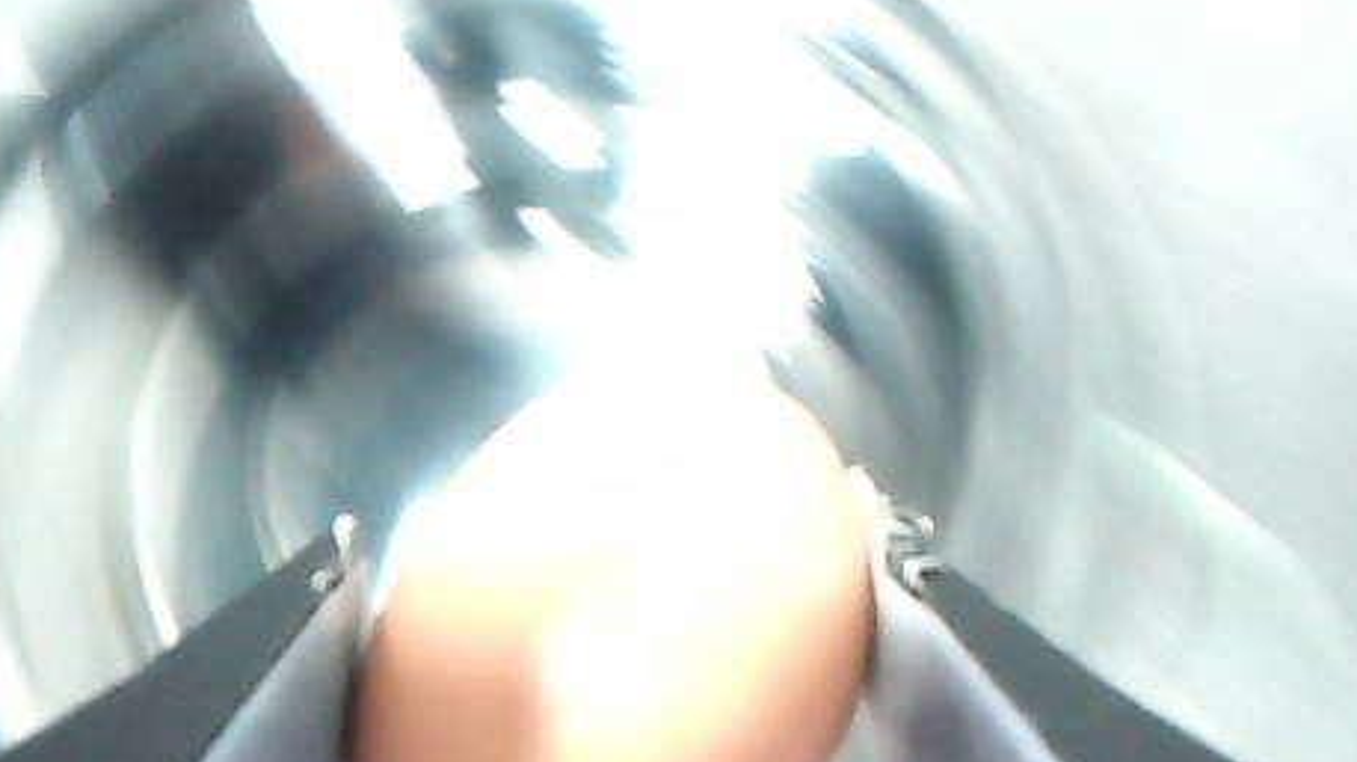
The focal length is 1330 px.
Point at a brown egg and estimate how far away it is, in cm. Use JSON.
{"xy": [611, 671], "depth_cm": 10.6}
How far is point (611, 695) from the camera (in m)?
0.10
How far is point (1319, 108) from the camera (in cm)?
39.7
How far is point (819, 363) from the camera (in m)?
0.35
